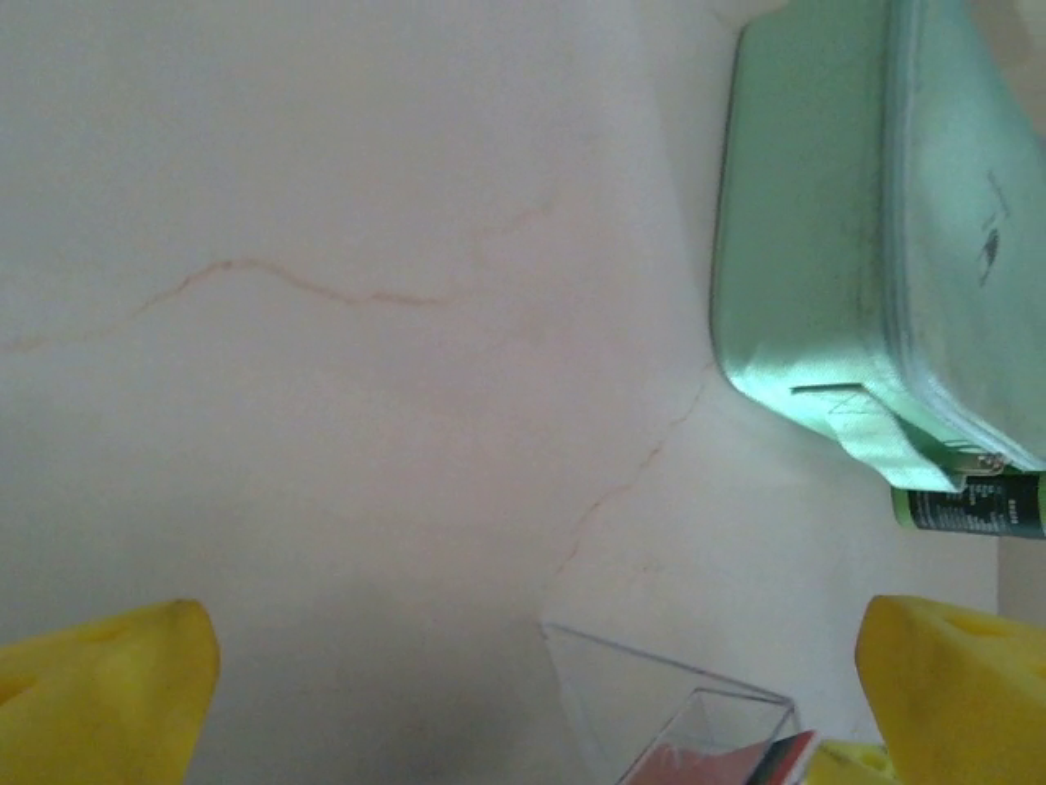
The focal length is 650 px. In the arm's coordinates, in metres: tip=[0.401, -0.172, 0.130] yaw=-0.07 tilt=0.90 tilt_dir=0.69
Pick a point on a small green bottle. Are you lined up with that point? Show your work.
Small green bottle: pixel (1004, 506)
Where the gripper would land if it went straight down: (267, 559)
Offset right in the picture ≈ 0.422 m
Offset up in the picture ≈ -0.004 m
Picture right, in the arm's axes = (cos(yaw), sin(yaw)) = (cos(-0.07), sin(-0.07)) = (0.998, -0.070)
Picture up, in the arm's axes = (-sin(yaw), cos(yaw)) = (0.070, 0.998)
Move = offset right × picture right + offset up × picture up = 0.422 × (0.998, -0.070) + (-0.004) × (0.070, 0.998) = (0.421, -0.034) m
Target = tip + move = (0.401, -0.172) + (0.421, -0.034) = (0.822, -0.206) m
Distance to move = √(0.421² + (-0.034)²) = 0.422 m
Lined up (within 0.02 m)? 0.422 ≥ 0.02, so no
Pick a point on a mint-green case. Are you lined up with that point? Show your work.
Mint-green case: pixel (880, 285)
Where the gripper would land if it went straight down: (267, 559)
Offset right in the picture ≈ 0.207 m
Offset up in the picture ≈ 0.094 m
Picture right, in the arm's axes = (cos(yaw), sin(yaw)) = (cos(-0.07), sin(-0.07)) = (0.998, -0.070)
Picture up, in the arm's axes = (-sin(yaw), cos(yaw)) = (0.070, 0.998)
Move = offset right × picture right + offset up × picture up = 0.207 × (0.998, -0.070) + 0.094 × (0.070, 0.998) = (0.213, 0.079) m
Target = tip + move = (0.401, -0.172) + (0.213, 0.079) = (0.614, -0.093) m
Distance to move = √(0.213² + 0.079²) = 0.227 m
Lined up (within 0.02 m)? 0.227 ≥ 0.02, so no
